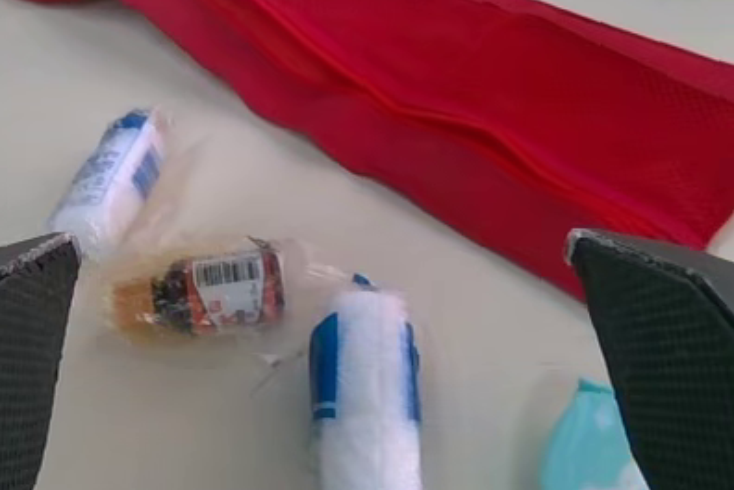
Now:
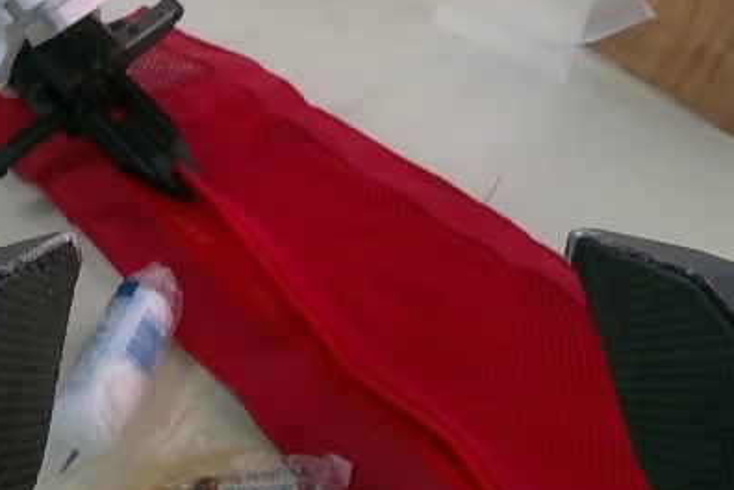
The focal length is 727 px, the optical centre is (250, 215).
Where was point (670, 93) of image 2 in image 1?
out of view
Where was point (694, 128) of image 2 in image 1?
out of view
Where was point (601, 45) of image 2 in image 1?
out of view
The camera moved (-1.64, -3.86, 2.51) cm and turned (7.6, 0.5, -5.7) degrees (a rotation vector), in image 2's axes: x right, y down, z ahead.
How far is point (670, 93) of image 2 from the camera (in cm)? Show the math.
In image 1: out of view, so can't triangulate
Depth by eye: about 49.6 cm
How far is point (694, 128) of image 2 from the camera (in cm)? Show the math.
In image 1: out of view, so can't triangulate
Depth by eye: about 46.4 cm
